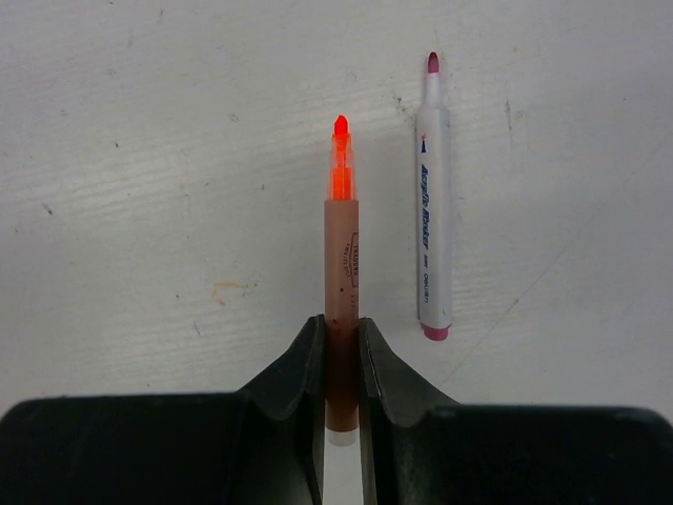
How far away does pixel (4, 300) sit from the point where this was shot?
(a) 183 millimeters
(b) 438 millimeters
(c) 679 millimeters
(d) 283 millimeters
(a)
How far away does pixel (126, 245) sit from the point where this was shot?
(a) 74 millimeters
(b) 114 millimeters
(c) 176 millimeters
(c)
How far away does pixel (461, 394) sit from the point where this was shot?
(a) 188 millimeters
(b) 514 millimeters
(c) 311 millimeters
(a)
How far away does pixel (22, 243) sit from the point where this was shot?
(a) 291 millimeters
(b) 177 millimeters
(b)
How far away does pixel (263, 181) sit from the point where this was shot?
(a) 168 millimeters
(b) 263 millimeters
(a)
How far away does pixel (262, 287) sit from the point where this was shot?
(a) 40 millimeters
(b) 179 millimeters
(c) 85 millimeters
(b)
